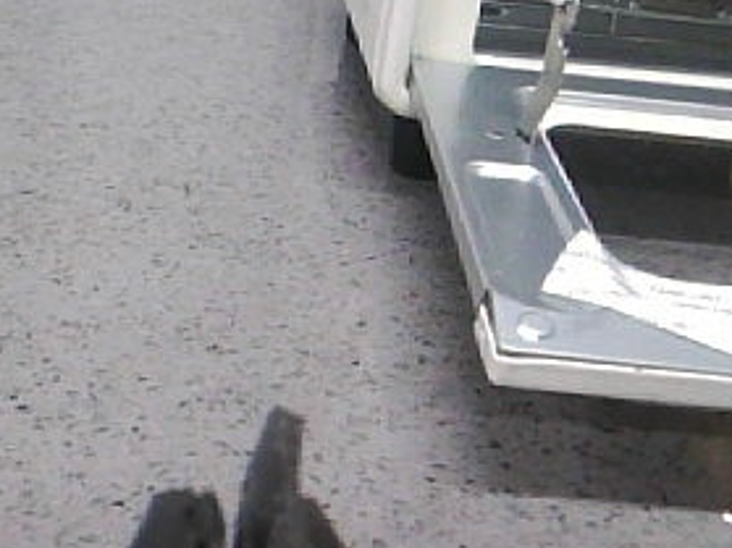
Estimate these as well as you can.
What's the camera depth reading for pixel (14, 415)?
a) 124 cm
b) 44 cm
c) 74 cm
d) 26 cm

d

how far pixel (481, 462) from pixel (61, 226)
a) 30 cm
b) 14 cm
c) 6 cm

b

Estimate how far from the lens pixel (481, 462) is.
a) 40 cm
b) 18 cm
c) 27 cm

c

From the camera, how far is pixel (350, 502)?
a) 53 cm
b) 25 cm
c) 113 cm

b

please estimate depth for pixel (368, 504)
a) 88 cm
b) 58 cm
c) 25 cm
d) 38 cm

c

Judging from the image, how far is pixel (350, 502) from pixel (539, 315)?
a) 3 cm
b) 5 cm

b

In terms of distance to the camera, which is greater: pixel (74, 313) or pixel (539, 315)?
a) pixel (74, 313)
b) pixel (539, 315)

a

